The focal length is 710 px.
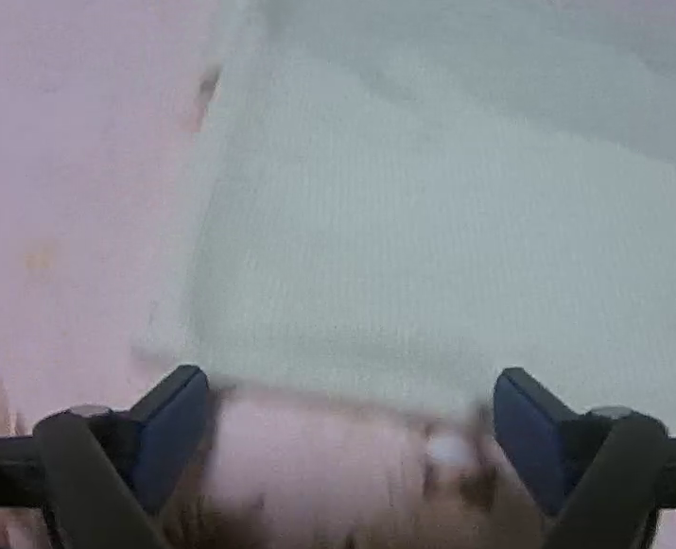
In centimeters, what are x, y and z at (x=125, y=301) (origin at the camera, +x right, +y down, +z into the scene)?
(-5.9, 0.8, 18.9)

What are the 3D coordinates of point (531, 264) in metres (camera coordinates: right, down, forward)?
(0.066, -0.003, 0.235)

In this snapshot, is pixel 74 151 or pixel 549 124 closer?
pixel 74 151

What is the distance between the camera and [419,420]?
0.622 ft

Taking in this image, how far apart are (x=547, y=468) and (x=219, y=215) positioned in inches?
5.18

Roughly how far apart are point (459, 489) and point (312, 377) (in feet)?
0.16

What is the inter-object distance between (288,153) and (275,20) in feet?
0.26

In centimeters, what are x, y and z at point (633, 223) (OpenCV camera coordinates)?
(11.8, -1.9, 26.3)

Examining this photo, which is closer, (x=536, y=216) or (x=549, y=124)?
(x=536, y=216)

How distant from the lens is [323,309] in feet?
0.66

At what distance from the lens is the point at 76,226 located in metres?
0.20

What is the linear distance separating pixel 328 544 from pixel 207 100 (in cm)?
15.8

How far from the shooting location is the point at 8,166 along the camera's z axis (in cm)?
20.5

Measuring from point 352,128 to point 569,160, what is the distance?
94 millimetres

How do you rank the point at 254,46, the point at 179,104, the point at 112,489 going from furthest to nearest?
1. the point at 254,46
2. the point at 179,104
3. the point at 112,489

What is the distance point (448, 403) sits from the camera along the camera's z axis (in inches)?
7.65

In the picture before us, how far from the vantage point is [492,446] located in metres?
0.19

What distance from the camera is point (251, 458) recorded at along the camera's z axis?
0.561ft

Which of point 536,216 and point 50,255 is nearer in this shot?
point 50,255

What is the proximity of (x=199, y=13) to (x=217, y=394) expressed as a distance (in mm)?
169

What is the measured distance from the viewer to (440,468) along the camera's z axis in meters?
0.18

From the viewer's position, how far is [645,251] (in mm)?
255

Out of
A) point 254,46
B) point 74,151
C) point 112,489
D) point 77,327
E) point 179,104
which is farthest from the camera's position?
point 254,46
